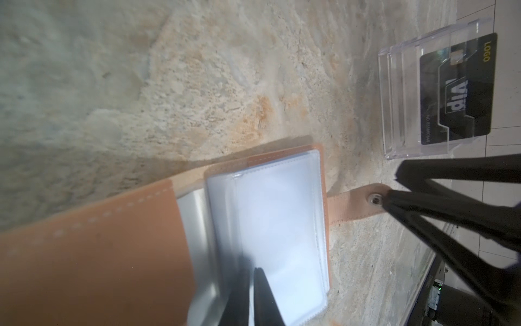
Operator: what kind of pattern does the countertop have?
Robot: mottled, stone-like
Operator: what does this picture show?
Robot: a close view of an open tan card holder with clear plastic sleeves on a stone-look surface, with black gripper fingers and a dark card in a clear case nearby.
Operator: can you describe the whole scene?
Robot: a tan, leather-like holder with clear plastic sleeves lies open on a mottled stone-look surface, its snap strap sticking out to one side. black gripper fingers reach in from the right and bottom edges. a clear plastic case with a dark card sits in the upper right, with pale tiles beyond the edge of the surface.
Operator: How far off is the black card at pixel (462,93) from the hand's fingertips? Tell me briefly.
Robot: About 247 mm from the black card at pixel (462,93).
